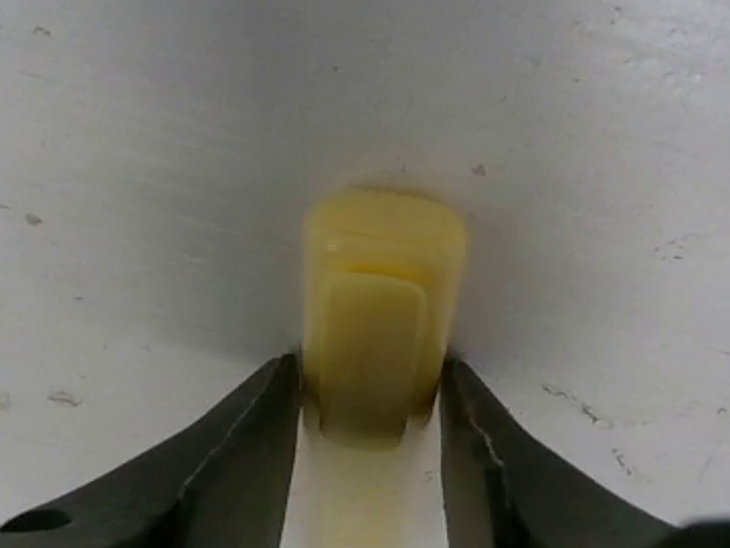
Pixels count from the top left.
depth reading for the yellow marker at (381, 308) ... 12.3 centimeters.
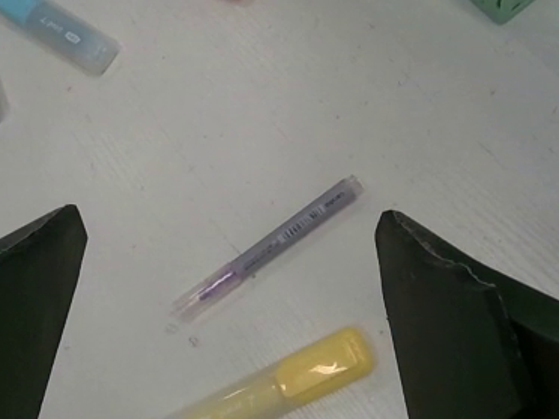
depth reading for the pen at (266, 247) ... 31.8 centimeters.
